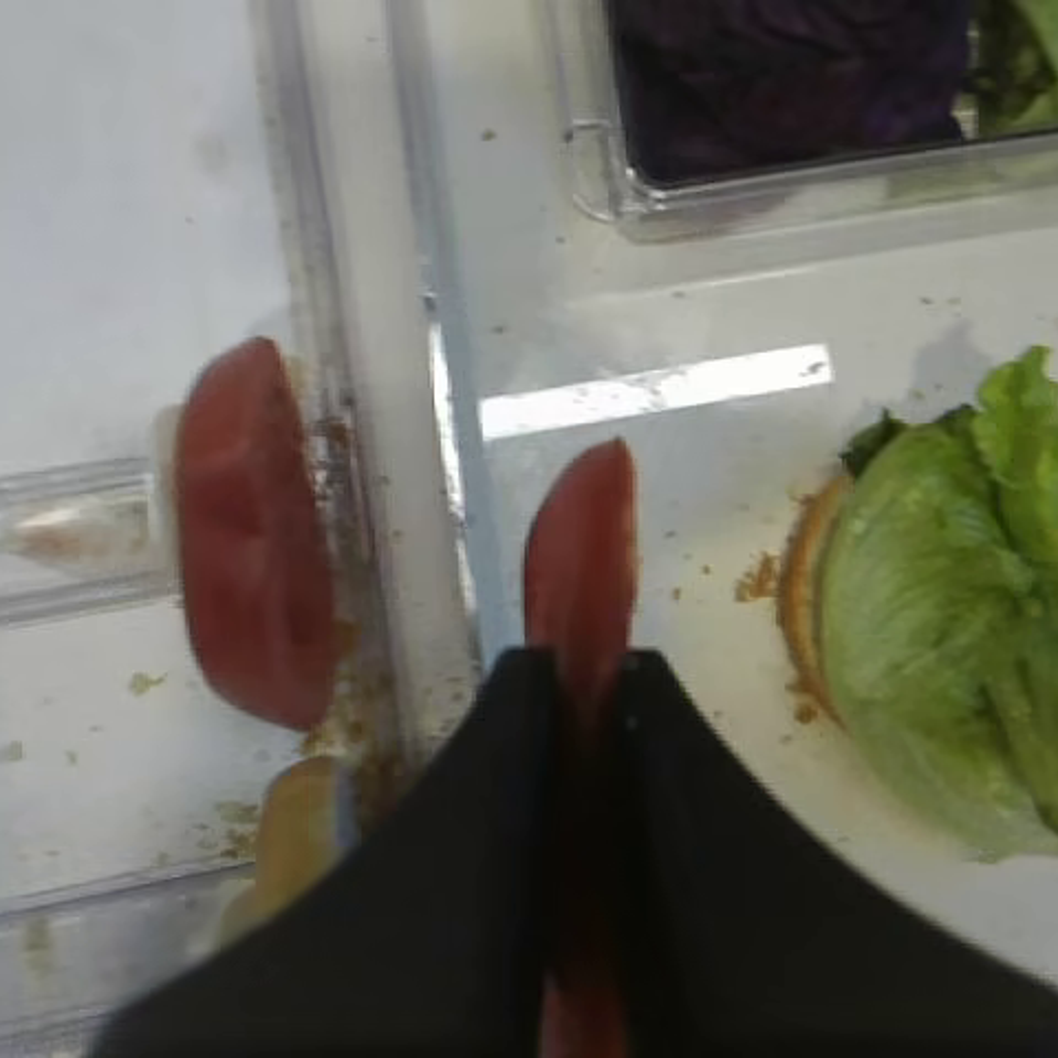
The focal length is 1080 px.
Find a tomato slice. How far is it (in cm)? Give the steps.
Pixel: (256, 574)
Edges: (230, 352), (273, 722)
Size in the image = √((273 − 230)² + (722 − 352)²) = 372 px
Actual size ≈ 7.6 cm
Depth = focal length × actual size ÷ size in the image = 1080 × 7.6 ÷ 372 = 22.1 cm
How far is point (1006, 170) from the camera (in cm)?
29.3
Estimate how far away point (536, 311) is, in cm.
28.6
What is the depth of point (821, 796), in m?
0.280
